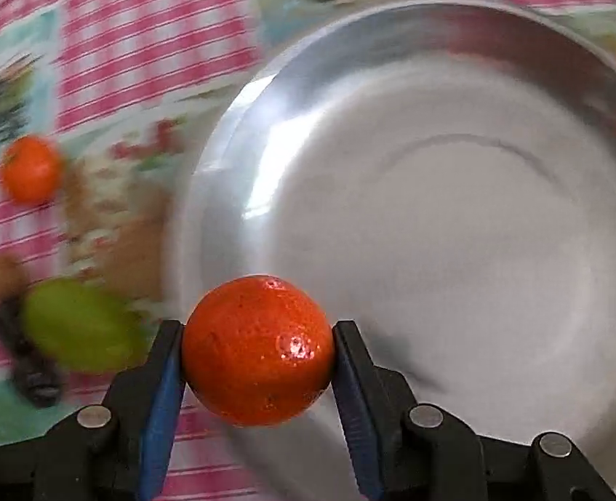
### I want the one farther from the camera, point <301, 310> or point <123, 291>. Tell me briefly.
My answer is point <123, 291>.

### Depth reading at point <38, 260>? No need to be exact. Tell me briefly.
Roughly 20 cm from the viewpoint.

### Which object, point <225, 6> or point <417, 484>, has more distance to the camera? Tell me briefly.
Point <225, 6> is deeper.

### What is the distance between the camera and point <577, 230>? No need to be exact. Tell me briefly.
It's about 18 cm away.

